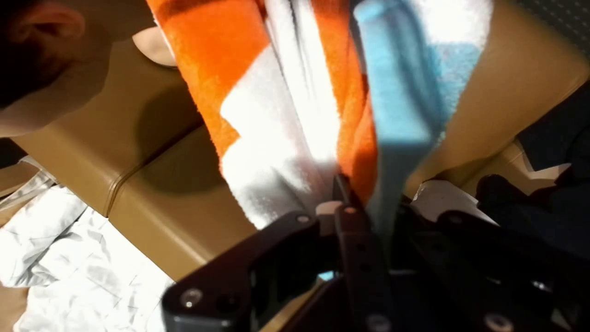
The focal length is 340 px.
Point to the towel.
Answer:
(249, 59)

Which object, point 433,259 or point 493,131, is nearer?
point 433,259

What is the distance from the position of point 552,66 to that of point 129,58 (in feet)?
3.010

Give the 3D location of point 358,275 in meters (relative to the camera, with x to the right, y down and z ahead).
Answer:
(0.016, 0.028, 0.086)

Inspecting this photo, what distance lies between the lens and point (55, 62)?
0.220m

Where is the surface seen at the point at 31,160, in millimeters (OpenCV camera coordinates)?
(-699, -16, 892)

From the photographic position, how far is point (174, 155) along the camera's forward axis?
72.9cm

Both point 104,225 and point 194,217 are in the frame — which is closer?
point 194,217

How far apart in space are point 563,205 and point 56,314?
1.512 m

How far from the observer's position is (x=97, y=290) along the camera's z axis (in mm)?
1055

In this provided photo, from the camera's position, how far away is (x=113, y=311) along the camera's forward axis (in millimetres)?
1050

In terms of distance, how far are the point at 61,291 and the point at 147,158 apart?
755mm

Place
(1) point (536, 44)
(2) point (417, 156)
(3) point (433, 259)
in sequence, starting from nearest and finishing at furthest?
(3) point (433, 259)
(2) point (417, 156)
(1) point (536, 44)

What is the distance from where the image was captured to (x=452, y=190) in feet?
2.533

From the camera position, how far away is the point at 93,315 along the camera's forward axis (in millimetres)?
1085

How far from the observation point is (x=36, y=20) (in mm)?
185

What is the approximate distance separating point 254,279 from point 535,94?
79.7 cm

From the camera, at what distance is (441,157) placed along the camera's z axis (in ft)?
2.633
